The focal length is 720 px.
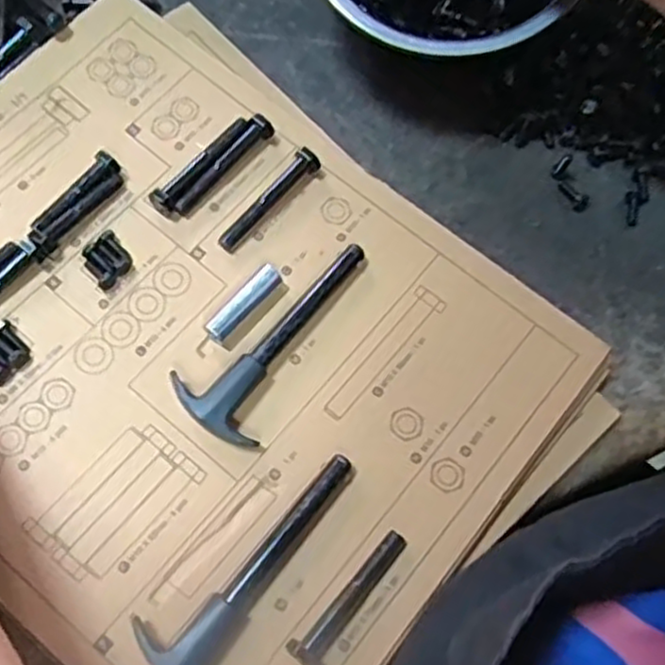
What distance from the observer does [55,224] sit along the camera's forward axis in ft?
1.297

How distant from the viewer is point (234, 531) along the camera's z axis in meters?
0.359

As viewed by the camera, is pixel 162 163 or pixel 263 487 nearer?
pixel 263 487

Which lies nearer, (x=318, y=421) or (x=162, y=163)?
(x=318, y=421)

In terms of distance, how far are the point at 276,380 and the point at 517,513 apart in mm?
145

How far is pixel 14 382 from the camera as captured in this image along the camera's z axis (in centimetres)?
37.6

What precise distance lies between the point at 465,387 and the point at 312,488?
0.330 feet

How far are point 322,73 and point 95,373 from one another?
0.248m

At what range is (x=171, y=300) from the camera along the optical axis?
1.309ft

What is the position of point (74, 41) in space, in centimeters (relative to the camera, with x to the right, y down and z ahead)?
(-16.2, -18.3, 45.2)

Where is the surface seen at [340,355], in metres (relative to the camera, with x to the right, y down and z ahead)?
(0.004, 0.012, 0.394)

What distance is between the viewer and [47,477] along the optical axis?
1.183 ft

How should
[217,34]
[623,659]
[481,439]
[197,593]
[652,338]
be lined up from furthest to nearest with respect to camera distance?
[217,34]
[652,338]
[481,439]
[197,593]
[623,659]

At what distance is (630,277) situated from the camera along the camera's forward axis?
439 millimetres

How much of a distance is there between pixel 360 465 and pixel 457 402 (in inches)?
2.50

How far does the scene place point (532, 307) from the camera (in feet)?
1.329

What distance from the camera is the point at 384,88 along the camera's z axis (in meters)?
0.473

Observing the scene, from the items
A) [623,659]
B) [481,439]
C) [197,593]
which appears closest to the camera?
[623,659]

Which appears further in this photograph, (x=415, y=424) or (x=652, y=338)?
(x=652, y=338)

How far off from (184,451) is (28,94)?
0.797ft

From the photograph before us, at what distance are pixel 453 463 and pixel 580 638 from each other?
5.71 inches

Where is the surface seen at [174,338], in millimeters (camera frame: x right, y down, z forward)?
(-86, 3, 391)

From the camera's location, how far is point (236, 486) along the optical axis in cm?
36.6
